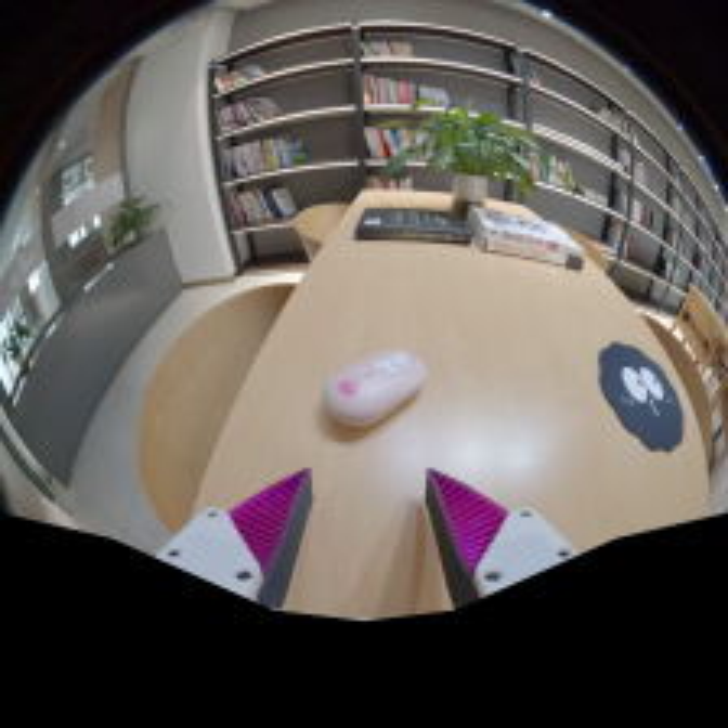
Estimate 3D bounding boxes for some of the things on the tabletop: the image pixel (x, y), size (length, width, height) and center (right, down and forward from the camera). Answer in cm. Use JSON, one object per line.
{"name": "pink computer mouse", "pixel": [372, 388], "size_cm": [9.7, 5.0, 3.5], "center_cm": [1.3, 2.4, 25.6]}

